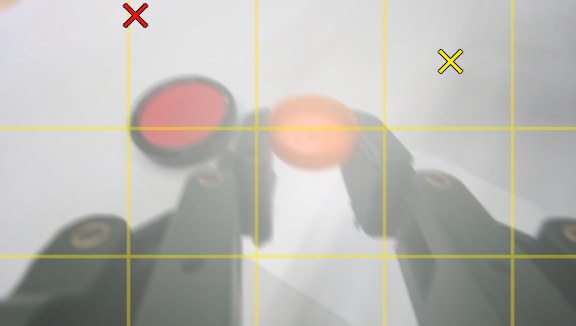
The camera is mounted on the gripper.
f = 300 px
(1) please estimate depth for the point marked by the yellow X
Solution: It's about 22.9 cm away.
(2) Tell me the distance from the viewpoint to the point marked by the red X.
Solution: About 27.6 cm.
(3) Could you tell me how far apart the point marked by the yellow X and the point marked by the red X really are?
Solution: Straight line: 28.2 cm.
